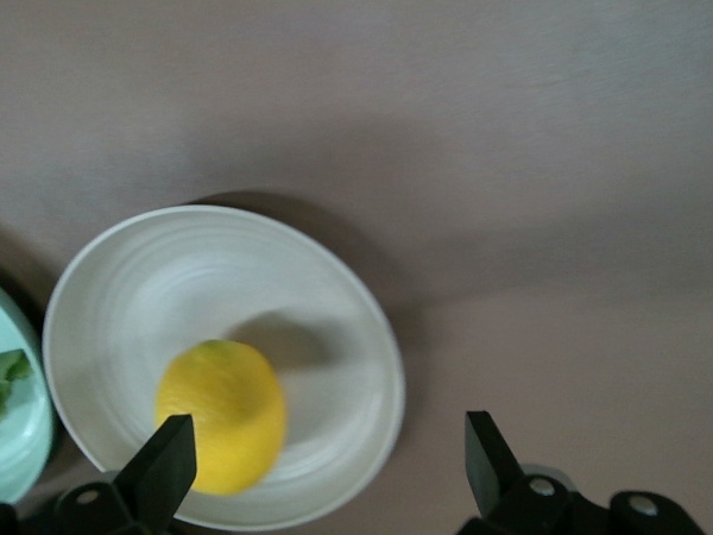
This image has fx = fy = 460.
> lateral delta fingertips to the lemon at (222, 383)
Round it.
left by 6 cm
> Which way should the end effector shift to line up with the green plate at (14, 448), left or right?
left
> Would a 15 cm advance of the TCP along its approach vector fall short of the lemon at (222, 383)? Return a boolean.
false
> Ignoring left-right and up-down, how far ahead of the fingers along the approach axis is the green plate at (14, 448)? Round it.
~14 cm
